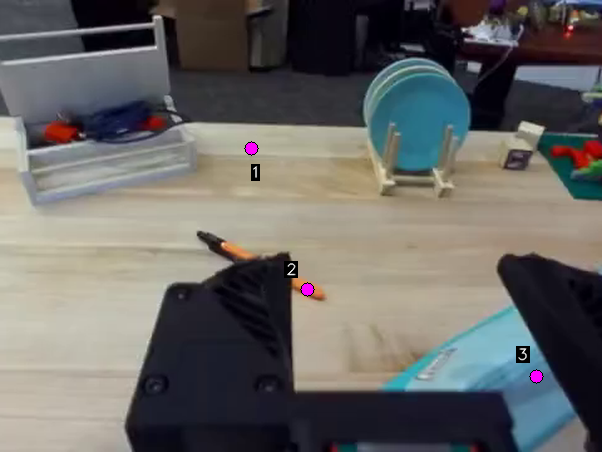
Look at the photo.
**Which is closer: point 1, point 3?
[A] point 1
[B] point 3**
[B]

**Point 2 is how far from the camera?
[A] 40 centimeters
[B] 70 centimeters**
[A]

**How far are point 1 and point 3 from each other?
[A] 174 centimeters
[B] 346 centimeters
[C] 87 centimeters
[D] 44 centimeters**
[D]

